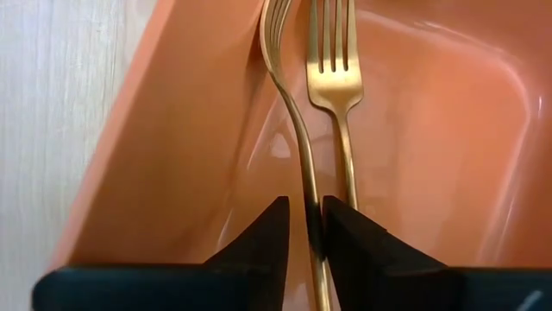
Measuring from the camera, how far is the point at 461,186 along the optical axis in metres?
0.13

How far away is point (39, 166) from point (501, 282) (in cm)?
12.8

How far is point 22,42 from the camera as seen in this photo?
0.09 metres

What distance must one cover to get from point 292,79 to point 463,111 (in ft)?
0.28

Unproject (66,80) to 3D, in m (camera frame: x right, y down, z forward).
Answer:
(-0.075, -0.027, 0.098)

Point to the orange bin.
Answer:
[155, 155]

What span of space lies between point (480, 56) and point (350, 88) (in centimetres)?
7.1

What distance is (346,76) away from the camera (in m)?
0.13

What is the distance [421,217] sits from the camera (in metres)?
0.13

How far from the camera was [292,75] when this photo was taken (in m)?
0.12

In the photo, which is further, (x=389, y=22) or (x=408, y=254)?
(x=389, y=22)

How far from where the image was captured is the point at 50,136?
97mm

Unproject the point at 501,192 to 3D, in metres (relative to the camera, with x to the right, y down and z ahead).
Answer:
(0.109, 0.017, 0.135)

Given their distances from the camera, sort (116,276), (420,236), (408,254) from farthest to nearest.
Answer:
(420,236), (408,254), (116,276)

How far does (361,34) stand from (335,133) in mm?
49

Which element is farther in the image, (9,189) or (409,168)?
(409,168)

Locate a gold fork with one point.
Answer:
[297, 130]

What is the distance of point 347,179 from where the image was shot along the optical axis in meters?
0.13

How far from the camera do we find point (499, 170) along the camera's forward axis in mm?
136
